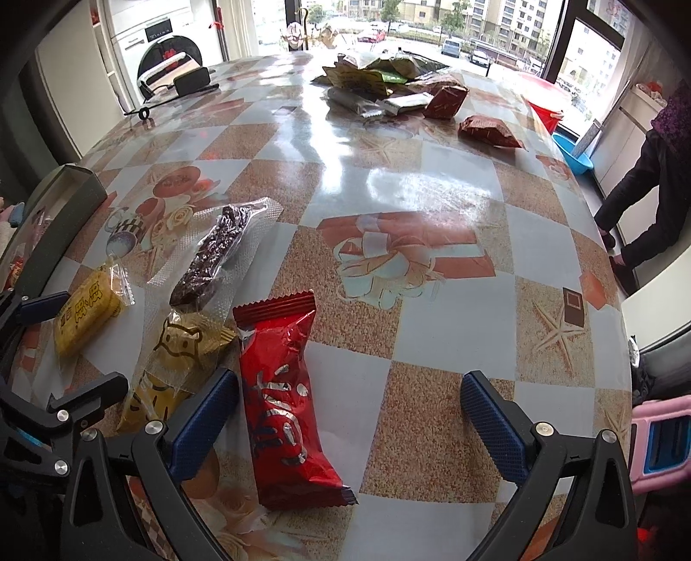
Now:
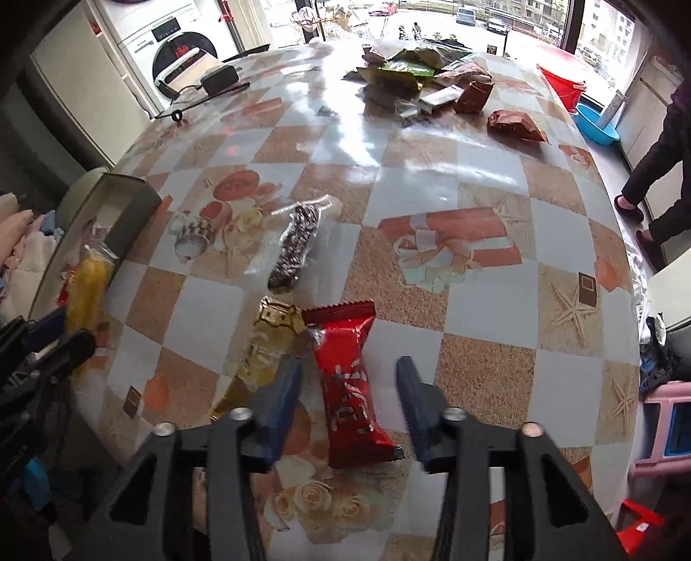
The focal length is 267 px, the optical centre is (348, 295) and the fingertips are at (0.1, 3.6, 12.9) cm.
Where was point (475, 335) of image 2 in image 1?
[435, 365]
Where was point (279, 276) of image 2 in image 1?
[183, 291]
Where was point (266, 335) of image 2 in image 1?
[163, 364]
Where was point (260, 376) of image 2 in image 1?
[157, 401]
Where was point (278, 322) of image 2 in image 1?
[179, 350]
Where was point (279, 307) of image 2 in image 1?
[181, 330]
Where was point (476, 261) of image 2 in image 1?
[437, 271]
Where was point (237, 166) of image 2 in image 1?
[183, 162]
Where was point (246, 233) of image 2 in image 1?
[173, 231]
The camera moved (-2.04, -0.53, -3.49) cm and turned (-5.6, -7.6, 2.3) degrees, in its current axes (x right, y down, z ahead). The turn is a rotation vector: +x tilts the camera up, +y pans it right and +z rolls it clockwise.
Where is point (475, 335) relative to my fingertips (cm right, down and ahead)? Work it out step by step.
In image 1: (435, 365)
Lens distortion: small
Without the rotation = (435, 365) rotated by (5.6, 7.6, -2.3) degrees = (476, 336)
Parallax in x = 476 - 475 = 1 px, too small to triangulate
Estimated depth ~ 14.5 cm
Right of the camera ~ 7.6 cm
Down from the camera ~ 2.4 cm
From the fingertips = (right, down, depth) - fingertips = (7.6, 2.4, 14.5) - (0.1, 3.6, 12.9) = (7.5, -1.2, 1.6) cm
Would closing now pinch that exact spot? no
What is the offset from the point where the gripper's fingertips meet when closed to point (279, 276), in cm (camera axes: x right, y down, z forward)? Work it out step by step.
In image 1: (183, 291)
Lens distortion: too large to triangulate
Estimated depth ~ 14.9 cm
Right of the camera = (x - centre x) * depth / focal length = (279 - 348) * 14.9 / 267 = -3.9 cm
Down from the camera = (y - centre y) * depth / focal length = (276 - 295) * 14.9 / 267 = -1.1 cm
From the fingertips = (right, down, depth) - fingertips = (-3.9, -1.1, 14.9) - (0.1, 3.6, 12.9) = (-4.0, -4.7, 2.0) cm
Would closing now pinch that exact spot? no
